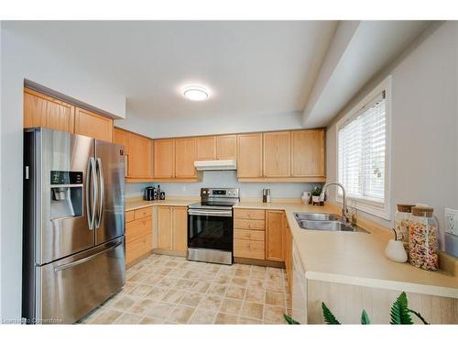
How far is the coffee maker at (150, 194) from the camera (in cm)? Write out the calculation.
Endpoints: (150, 186), (150, 201)
Actual span: about 29.9 cm
Span in the image = 201 - 186 = 15 px
Focal length: about 180 px
Depth = focal length * actual span / span in the image = 180 * 29.9 / 15 = 358.8 cm
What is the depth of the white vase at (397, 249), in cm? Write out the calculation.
Endpoints: (396, 240), (396, 262)
Actual span: about 11.6 cm
Span in the image = 262 - 240 = 22 px
Depth = focal length * actual span / span in the image = 180 * 11.6 / 22 = 94.9 cm
